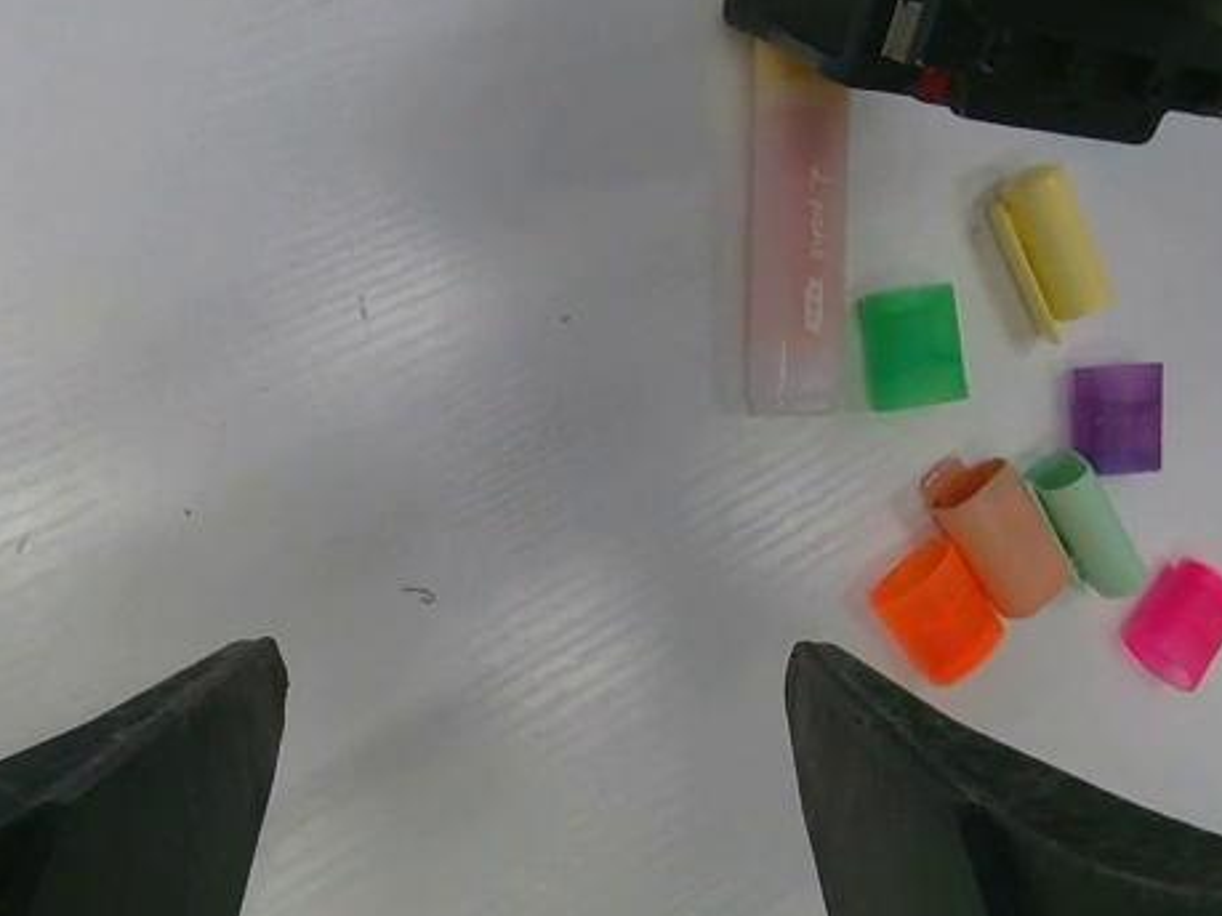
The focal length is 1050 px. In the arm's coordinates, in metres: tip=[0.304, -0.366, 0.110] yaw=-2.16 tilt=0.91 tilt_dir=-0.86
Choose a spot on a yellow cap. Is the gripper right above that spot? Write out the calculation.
Yellow cap: at (1042, 238)
Spot straight below the gripper: (419, 609)
Error right in the picture ≈ 0.159 m
Error up in the picture ≈ 0.092 m
Picture right, in the arm's axes = (cos(yaw), sin(yaw)) = (cos(-2.16), sin(-2.16)) = (-0.556, -0.831)
Picture up, in the arm's axes = (-sin(yaw), cos(yaw)) = (0.831, -0.556)
Move = error right × picture right + error up × picture up = 0.159 × (-0.556, -0.831) + 0.092 × (0.831, -0.556) = (-0.012, -0.183) m
Goal = tip + move = (0.304, -0.366) + (-0.012, -0.183) = (0.292, -0.549) m
Length of the move = √((-0.012)² + (-0.183)²) = 0.183 m
Lined up (within 0.02 m)? 0.183 ≥ 0.02, so no
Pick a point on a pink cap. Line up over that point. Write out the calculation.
Pink cap: at (1180, 627)
Spot straight below the gripper: (419, 609)
Error right in the picture ≈ 0.218 m
Error up in the picture ≈ -0.013 m
Picture right, in the arm's axes = (cos(yaw), sin(yaw)) = (cos(-2.16), sin(-2.16)) = (-0.556, -0.831)
Picture up, in the arm's axes = (-sin(yaw), cos(yaw)) = (0.831, -0.556)
Move = error right × picture right + error up × picture up = 0.218 × (-0.556, -0.831) + (-0.013) × (0.831, -0.556) = (-0.132, -0.174) m
Goal = tip + move = (0.304, -0.366) + (-0.132, -0.174) = (0.172, -0.540) m
Length of the move = √((-0.132)² + (-0.174)²) = 0.218 m
Lined up already (within 0.02 m)? 0.218 ≥ 0.02, so no
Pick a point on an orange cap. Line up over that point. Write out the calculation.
Orange cap: at (930, 600)
Spot straight below the gripper: (419, 609)
Error right in the picture ≈ 0.132 m
Error up in the picture ≈ -0.002 m
Picture right, in the arm's axes = (cos(yaw), sin(yaw)) = (cos(-2.16), sin(-2.16)) = (-0.556, -0.831)
Picture up, in the arm's axes = (-sin(yaw), cos(yaw)) = (0.831, -0.556)
Move = error right × picture right + error up × picture up = 0.132 × (-0.556, -0.831) + (-0.002) × (0.831, -0.556) = (-0.075, -0.109) m
Goal = tip + move = (0.304, -0.366) + (-0.075, -0.109) = (0.229, -0.475) m
Length of the move = √((-0.075)² + (-0.109)²) = 0.132 m
Lined up already (within 0.02 m)? 0.132 ≥ 0.02, so no
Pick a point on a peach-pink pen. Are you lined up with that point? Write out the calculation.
Peach-pink pen: at (800, 113)
Spot straight below the gripper: (419, 609)
Error right in the picture ≈ 0.089 m
Error up in the picture ≈ 0.116 m
Picture right, in the arm's axes = (cos(yaw), sin(yaw)) = (cos(-2.16), sin(-2.16)) = (-0.556, -0.831)
Picture up, in the arm's axes = (-sin(yaw), cos(yaw)) = (0.831, -0.556)
Move = error right × picture right + error up × picture up = 0.089 × (-0.556, -0.831) + 0.116 × (0.831, -0.556) = (0.047, -0.138) m
Goal = tip + move = (0.304, -0.366) + (0.047, -0.138) = (0.351, -0.504) m
Length of the move = √(0.047² + (-0.138)²) = 0.146 m
Lined up (within 0.02 m)? 0.146 ≥ 0.02, so no
